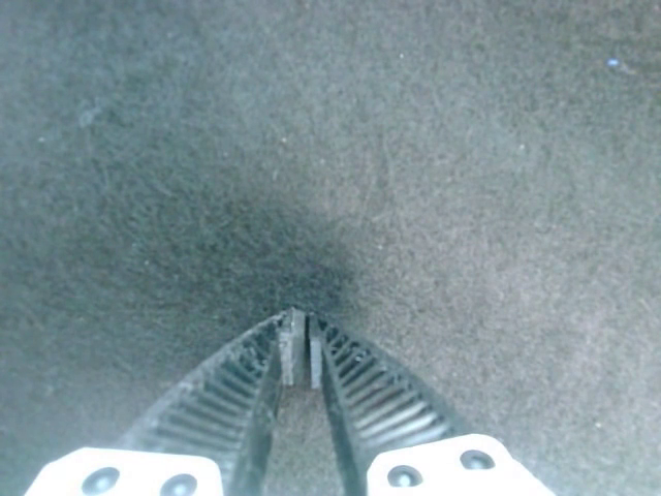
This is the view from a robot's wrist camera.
Input: Find the depth of the spot at (602, 348).
a) 0.152 metres b) 0.285 metres
Output: a) 0.152 metres
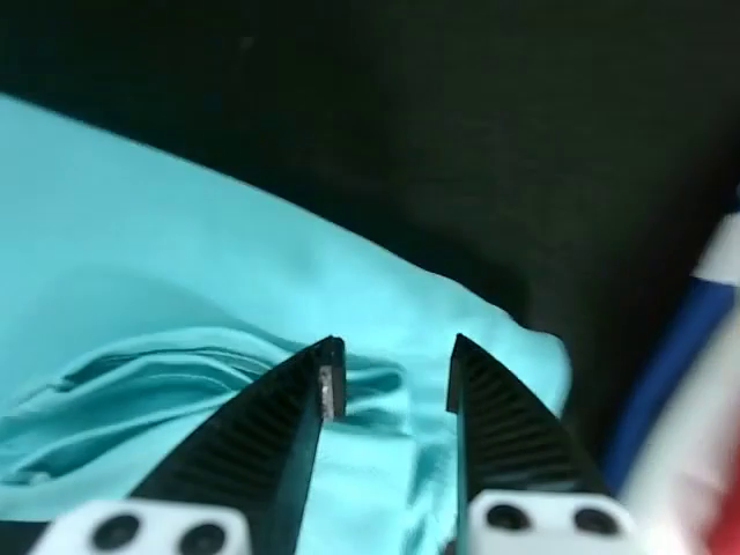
Input: Find the depth of the spot at (555, 493).
a) 0.034 metres b) 0.053 metres c) 0.126 metres d) 0.081 metres
Output: d) 0.081 metres
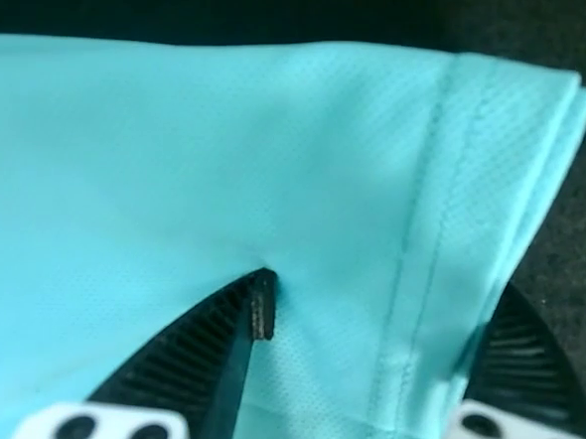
Input: Find the depth of the spot at (296, 273).
a) 0.126 metres b) 0.050 metres c) 0.079 metres d) 0.031 metres
Output: a) 0.126 metres
